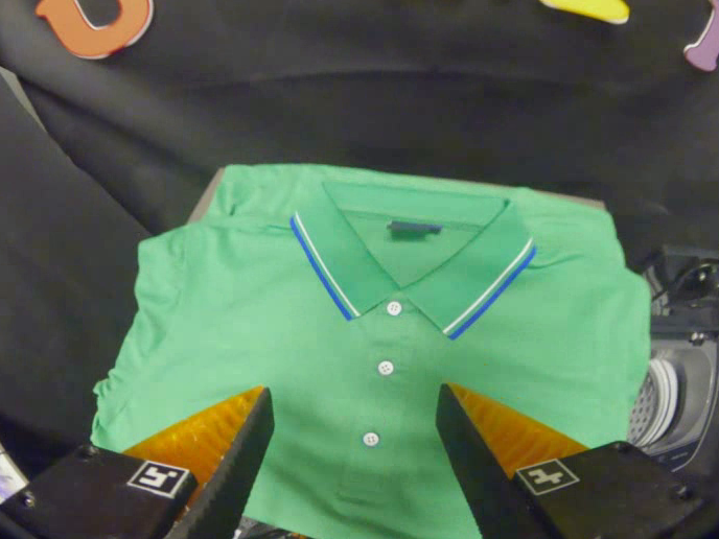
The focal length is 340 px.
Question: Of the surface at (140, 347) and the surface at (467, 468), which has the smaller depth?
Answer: Checking the surface at (140, 347) against the surface at (467, 468), the one with less depth is the surface at (467, 468).

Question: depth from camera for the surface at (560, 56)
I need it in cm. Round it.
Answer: The camera's distance to the surface at (560, 56) comes out to 35cm.

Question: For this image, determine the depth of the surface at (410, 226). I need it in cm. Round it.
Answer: Measured from the camera, the surface at (410, 226) is 22cm away.

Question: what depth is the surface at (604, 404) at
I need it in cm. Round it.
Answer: The camera's distance to the surface at (604, 404) comes out to 15cm.

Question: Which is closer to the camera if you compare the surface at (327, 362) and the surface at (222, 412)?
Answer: Of the surface at (222, 412) and the surface at (327, 362), the one nearer the lens is the surface at (222, 412).

